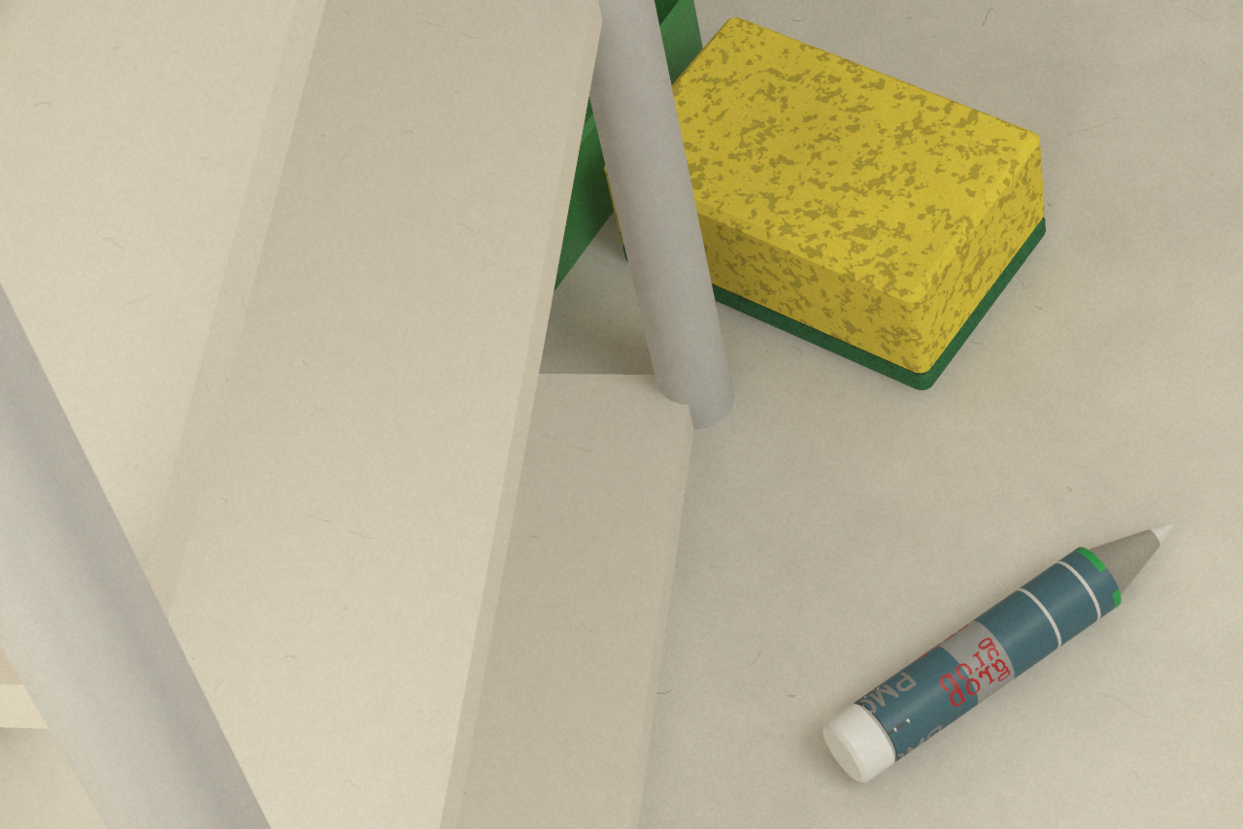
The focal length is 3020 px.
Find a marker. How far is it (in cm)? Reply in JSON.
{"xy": [987, 654], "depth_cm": 67.5}
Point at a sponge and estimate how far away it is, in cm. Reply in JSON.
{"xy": [853, 200], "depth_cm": 73.2}
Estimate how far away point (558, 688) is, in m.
0.693
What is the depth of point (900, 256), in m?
0.719
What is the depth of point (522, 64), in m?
0.612
